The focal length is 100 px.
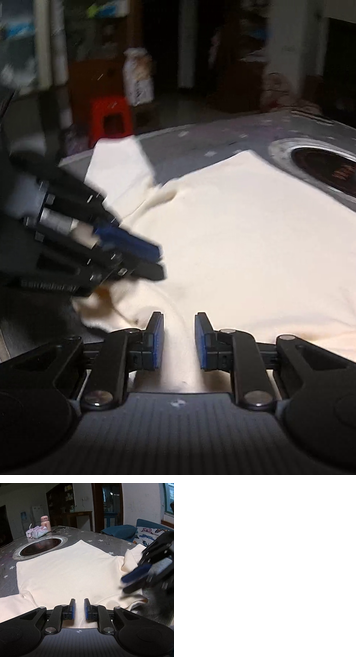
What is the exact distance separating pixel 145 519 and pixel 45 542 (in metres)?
1.767

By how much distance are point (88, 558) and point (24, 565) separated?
0.211 meters

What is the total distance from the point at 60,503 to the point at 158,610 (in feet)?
14.041

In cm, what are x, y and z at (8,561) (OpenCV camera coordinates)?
(-37.0, -4.8, 36.6)

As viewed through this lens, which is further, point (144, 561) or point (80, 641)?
point (144, 561)

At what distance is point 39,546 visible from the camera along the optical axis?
476mm

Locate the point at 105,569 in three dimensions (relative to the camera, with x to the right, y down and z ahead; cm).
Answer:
(4.7, -0.1, 24.3)

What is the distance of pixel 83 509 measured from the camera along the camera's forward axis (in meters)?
2.494

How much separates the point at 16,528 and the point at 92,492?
11.698ft

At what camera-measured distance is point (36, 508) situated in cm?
333.1

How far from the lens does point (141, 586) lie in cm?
13.1

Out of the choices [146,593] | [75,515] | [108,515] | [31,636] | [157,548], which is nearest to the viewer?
[31,636]

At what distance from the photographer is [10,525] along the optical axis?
3136 millimetres

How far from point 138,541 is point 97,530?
1476mm

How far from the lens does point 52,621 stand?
0.068 metres

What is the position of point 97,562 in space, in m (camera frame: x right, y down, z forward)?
(0.030, -0.020, 0.274)

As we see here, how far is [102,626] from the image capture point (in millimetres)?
62

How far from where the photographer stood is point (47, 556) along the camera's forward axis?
1.087 ft

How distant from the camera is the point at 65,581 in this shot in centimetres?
21.7

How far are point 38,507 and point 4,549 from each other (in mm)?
4035

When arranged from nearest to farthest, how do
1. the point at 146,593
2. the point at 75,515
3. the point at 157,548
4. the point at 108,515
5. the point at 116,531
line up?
the point at 157,548 < the point at 146,593 < the point at 116,531 < the point at 75,515 < the point at 108,515

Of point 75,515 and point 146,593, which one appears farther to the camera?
point 75,515

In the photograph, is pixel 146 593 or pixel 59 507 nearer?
pixel 146 593
